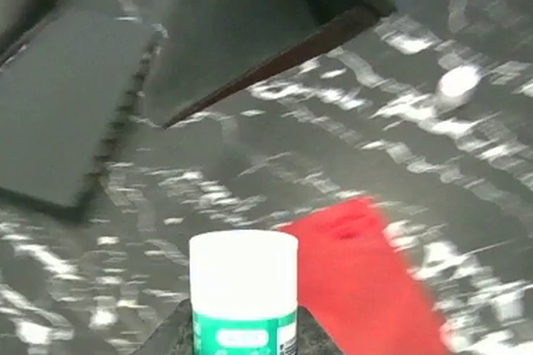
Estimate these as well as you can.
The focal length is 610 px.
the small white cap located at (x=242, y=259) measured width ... 1.8 centimetres.
